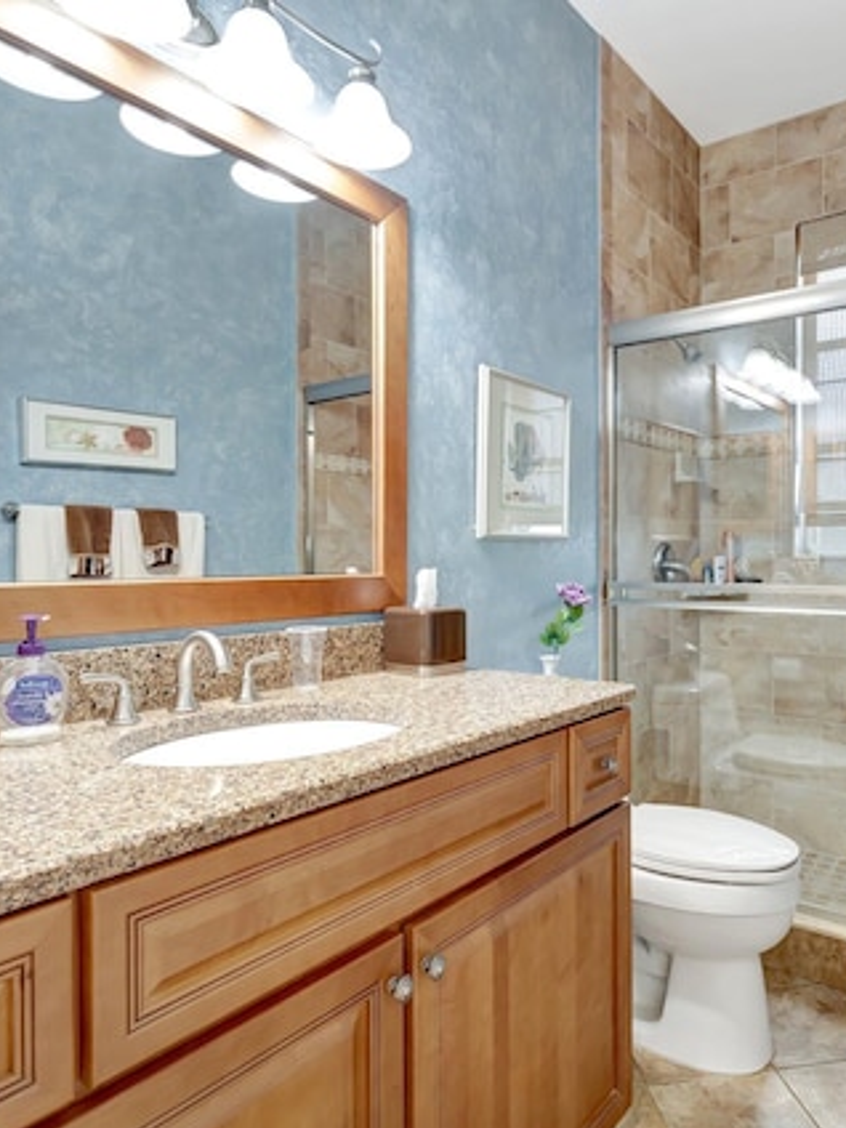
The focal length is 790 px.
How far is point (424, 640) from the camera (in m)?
1.64
